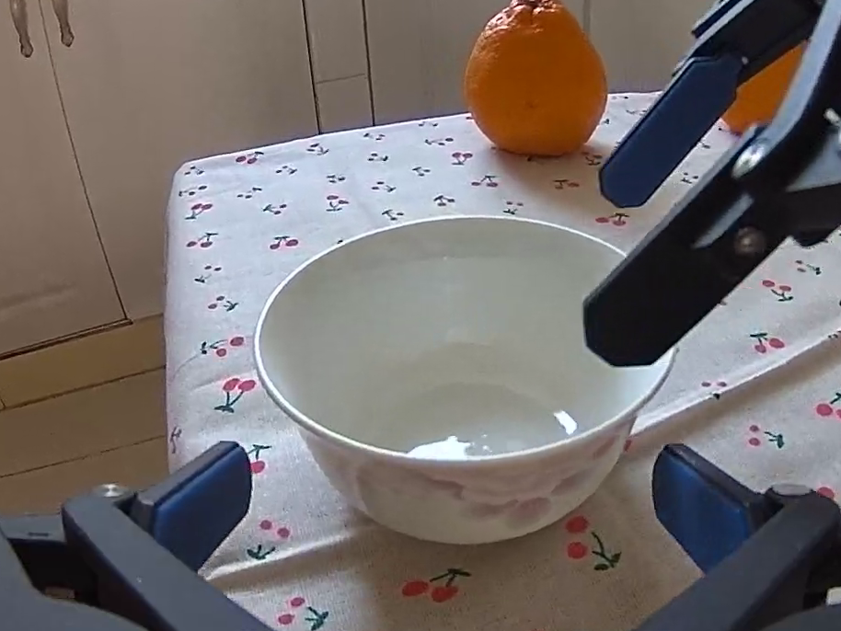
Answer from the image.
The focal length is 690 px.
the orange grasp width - 8.2 centimetres
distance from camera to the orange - 35.9 centimetres
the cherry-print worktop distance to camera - 23.2 centimetres
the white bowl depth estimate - 22.5 centimetres
